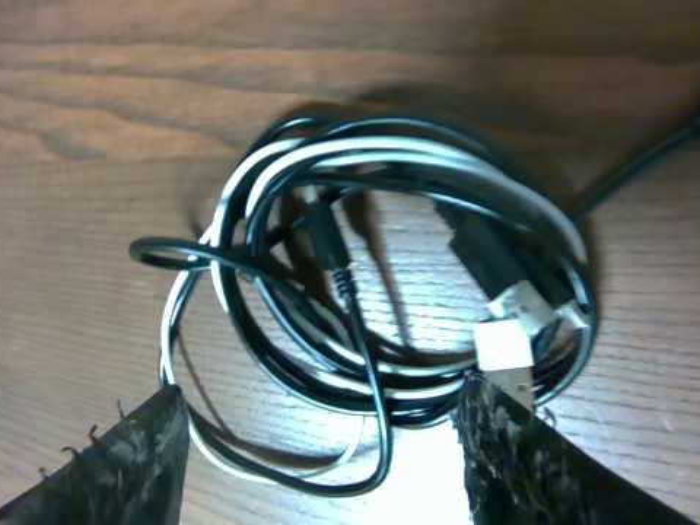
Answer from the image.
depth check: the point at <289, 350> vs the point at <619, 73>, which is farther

the point at <289, 350>

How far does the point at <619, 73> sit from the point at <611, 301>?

6.2cm

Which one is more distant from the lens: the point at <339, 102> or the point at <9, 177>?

the point at <9, 177>

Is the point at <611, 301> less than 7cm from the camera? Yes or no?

no

